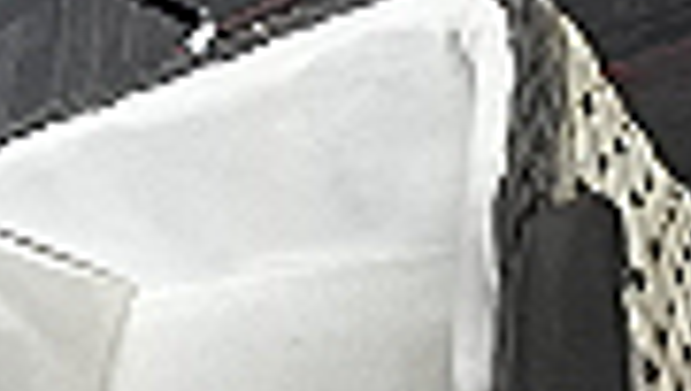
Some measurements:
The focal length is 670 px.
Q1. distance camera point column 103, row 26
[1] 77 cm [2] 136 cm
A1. [2]

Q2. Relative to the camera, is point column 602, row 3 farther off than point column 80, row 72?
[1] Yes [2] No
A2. [2]

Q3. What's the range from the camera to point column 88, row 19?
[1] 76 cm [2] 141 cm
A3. [2]

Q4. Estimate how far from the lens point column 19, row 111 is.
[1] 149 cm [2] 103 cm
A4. [1]

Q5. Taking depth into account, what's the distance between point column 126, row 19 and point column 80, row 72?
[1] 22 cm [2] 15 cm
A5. [2]

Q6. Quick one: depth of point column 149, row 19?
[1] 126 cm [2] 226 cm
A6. [1]

